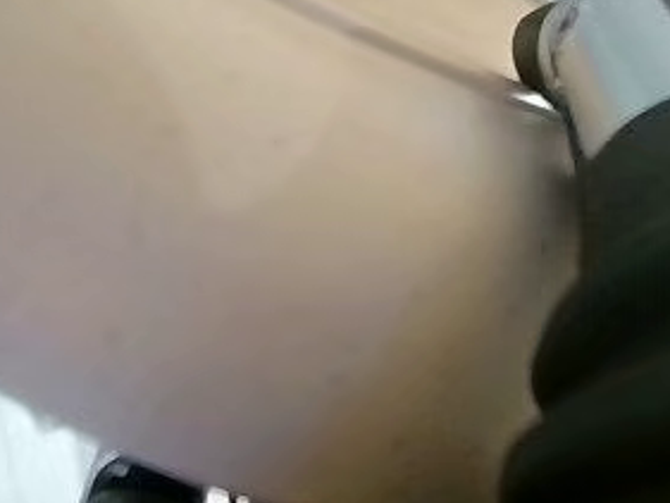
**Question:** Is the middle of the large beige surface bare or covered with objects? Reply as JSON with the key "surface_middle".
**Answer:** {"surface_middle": "bare"}

**Question:** What's the distance from my viewpoint to the spot near (106, 144) (inches)? A rough figure will do.
**Answer:** In camera coordinates, the spot near (106, 144) has a depth of 3 inches.

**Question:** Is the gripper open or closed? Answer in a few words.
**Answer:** Can't tell from this view.

**Question:** What's the spatial distance between the spot at (82, 311) and the spot at (313, 163) (inches)? A rough figure will do.
**Answer:** The distance from the spot at (82, 311) to the spot at (313, 163) is 1 inch.

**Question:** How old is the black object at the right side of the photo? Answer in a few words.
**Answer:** Can't tell its age from a photo.

